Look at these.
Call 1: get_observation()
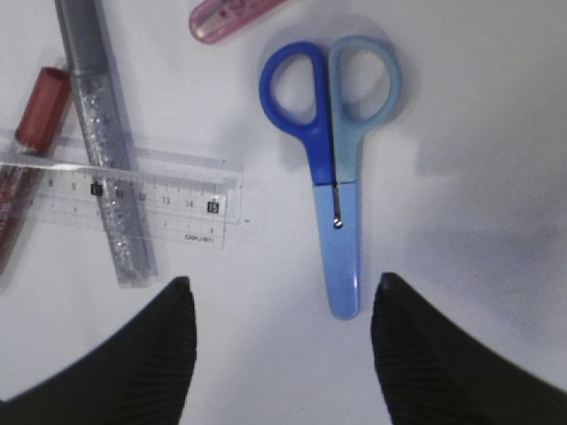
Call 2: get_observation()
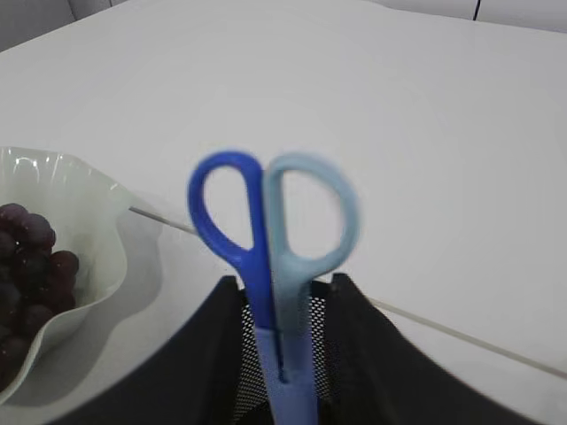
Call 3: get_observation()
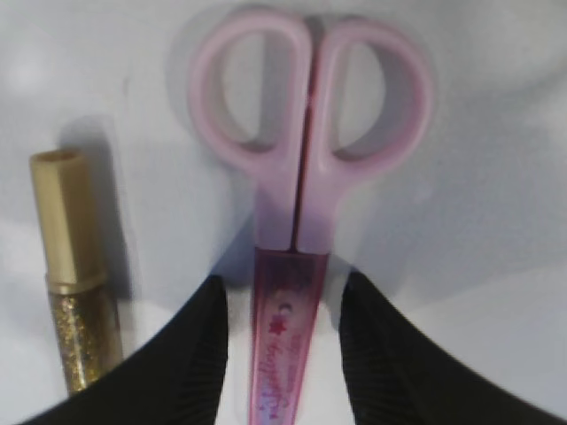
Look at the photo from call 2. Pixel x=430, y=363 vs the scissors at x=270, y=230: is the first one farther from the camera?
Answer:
No.
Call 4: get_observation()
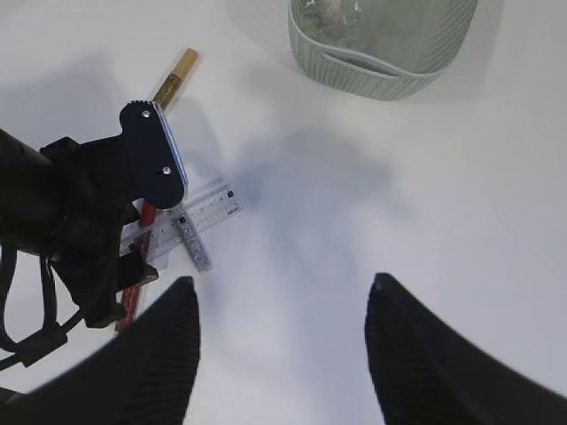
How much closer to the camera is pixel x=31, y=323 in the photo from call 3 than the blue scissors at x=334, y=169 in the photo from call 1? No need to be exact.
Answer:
6 cm.
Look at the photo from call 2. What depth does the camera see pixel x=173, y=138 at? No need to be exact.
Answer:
44 cm.
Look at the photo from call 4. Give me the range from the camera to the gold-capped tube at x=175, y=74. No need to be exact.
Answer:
43 cm.
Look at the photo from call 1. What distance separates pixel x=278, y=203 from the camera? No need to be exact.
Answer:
19 cm.
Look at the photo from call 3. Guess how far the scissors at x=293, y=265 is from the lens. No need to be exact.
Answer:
11 cm.
